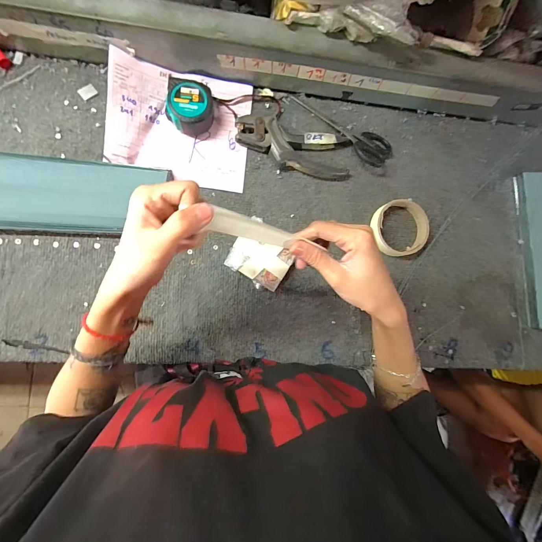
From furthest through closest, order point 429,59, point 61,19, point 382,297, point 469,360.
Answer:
point 469,360
point 429,59
point 61,19
point 382,297

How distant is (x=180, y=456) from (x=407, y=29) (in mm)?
484

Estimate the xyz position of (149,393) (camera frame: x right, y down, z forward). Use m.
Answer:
(-0.106, 0.107, 0.257)

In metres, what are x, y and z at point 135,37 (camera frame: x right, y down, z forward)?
(-0.169, -0.292, 0.369)

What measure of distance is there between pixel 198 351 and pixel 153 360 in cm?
6.2

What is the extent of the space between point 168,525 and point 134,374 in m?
0.385

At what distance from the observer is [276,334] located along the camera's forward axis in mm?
436

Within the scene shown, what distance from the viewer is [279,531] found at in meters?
0.170

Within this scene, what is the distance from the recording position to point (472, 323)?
475 mm

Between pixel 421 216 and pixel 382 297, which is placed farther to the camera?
pixel 421 216

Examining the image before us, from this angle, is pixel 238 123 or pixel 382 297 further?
pixel 238 123

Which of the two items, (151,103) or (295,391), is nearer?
(295,391)

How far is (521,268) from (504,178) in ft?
0.513

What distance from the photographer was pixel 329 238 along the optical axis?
0.268 meters

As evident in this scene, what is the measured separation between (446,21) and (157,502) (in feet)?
2.106

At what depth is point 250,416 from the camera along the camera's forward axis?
0.247 meters

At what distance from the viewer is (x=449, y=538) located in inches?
7.83

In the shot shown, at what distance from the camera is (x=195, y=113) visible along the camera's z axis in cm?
39.4

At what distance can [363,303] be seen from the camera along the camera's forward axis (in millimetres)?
277

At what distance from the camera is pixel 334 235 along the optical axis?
0.266 meters

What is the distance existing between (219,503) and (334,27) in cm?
49.6

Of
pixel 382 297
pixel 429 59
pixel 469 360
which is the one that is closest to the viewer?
pixel 382 297

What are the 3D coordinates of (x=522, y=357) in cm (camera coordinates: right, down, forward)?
(41.4, 14.3, 48.4)
